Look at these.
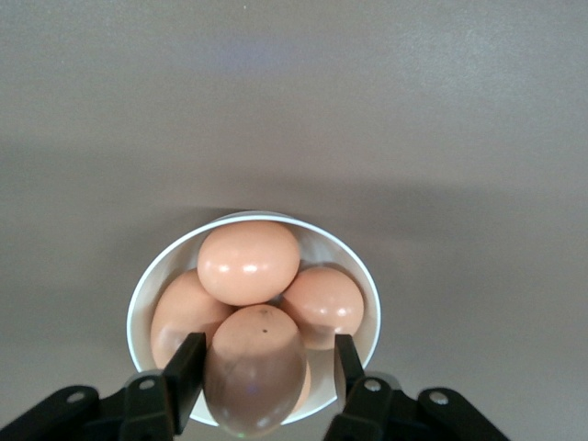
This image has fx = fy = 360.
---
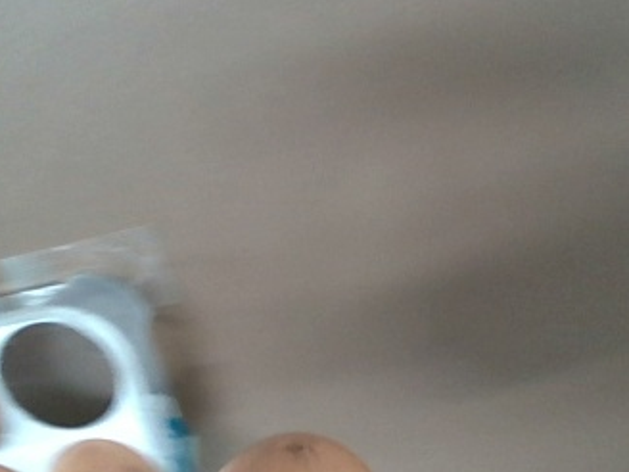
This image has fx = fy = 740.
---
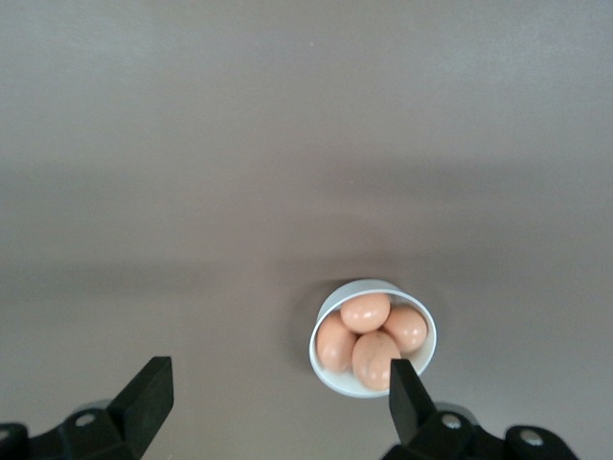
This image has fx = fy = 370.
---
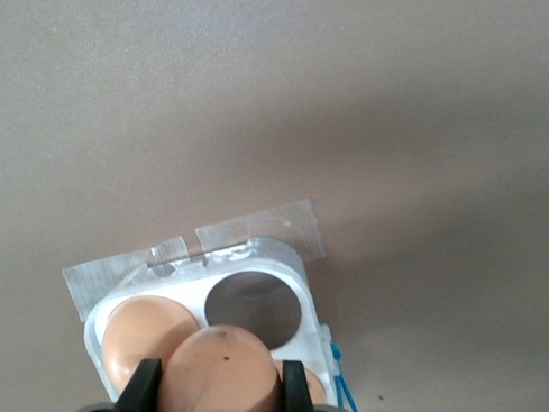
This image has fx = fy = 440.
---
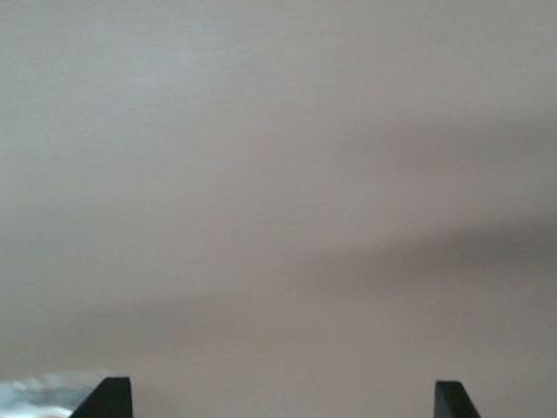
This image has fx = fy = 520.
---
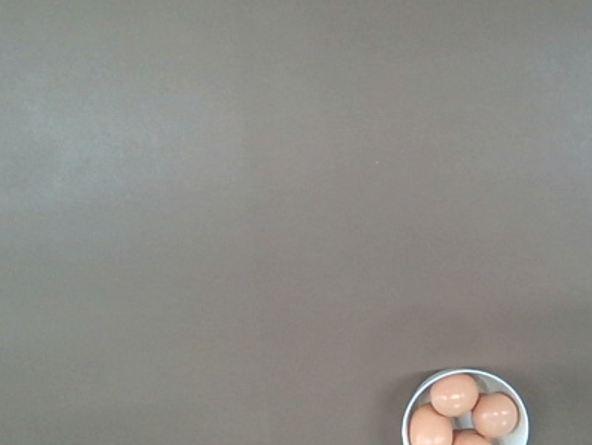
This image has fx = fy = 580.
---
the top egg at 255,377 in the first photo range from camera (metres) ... 0.131
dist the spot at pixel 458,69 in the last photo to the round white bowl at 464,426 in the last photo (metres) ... 0.340
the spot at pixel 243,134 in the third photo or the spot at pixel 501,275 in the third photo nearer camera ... spot at pixel 243,134 in the third photo
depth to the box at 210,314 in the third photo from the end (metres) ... 0.196
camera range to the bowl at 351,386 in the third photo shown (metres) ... 0.358
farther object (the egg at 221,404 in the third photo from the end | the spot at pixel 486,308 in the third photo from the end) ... spot at pixel 486,308 in the third photo from the end
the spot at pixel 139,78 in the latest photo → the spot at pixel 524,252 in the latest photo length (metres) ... 0.404
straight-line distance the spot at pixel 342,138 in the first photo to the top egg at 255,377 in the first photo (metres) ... 0.124
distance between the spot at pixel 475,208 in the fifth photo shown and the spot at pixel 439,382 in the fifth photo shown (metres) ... 0.217
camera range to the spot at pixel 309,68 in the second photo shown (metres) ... 0.238
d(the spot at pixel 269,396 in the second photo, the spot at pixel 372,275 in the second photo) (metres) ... 0.063
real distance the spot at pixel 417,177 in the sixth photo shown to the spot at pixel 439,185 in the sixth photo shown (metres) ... 0.023
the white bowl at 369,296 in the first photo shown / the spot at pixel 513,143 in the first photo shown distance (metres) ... 0.123
